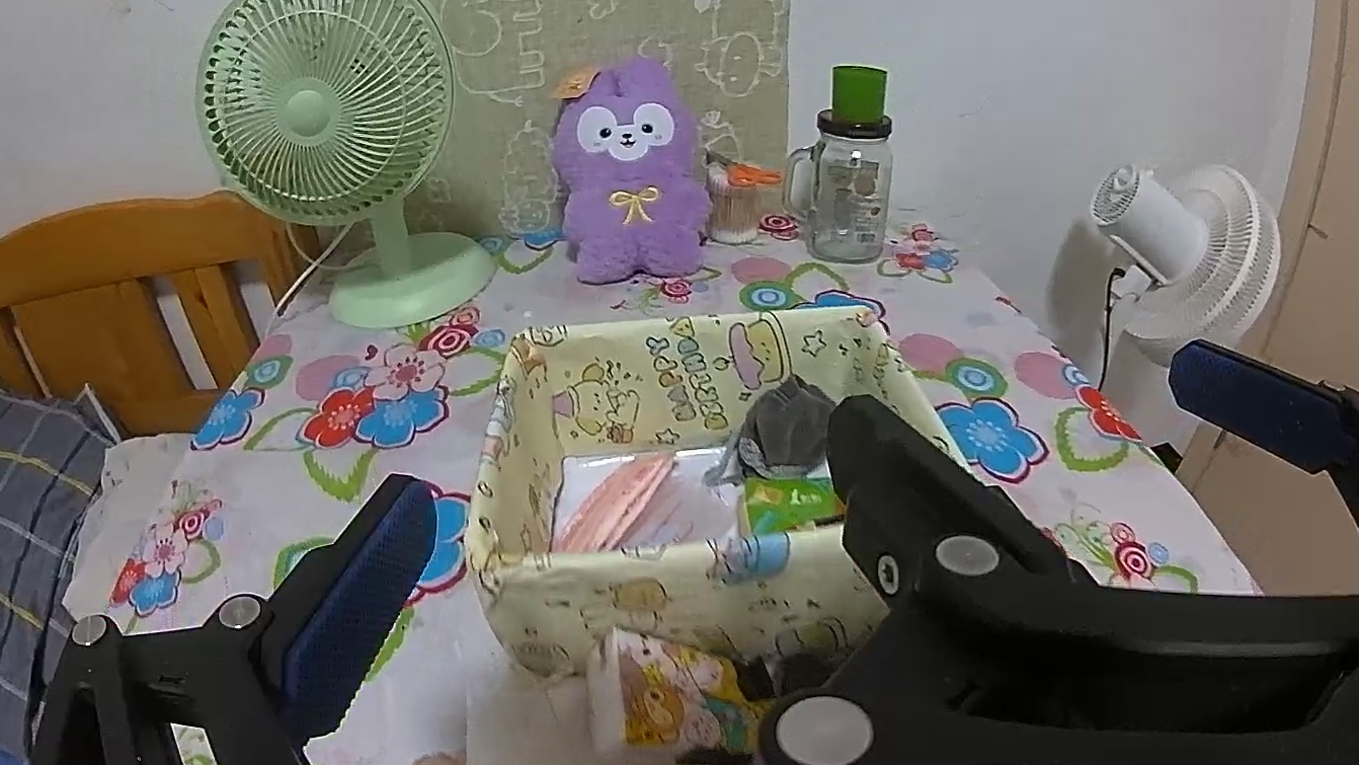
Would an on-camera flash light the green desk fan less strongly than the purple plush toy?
no
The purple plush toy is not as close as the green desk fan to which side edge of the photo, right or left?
left
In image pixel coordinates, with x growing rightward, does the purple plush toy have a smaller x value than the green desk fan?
no
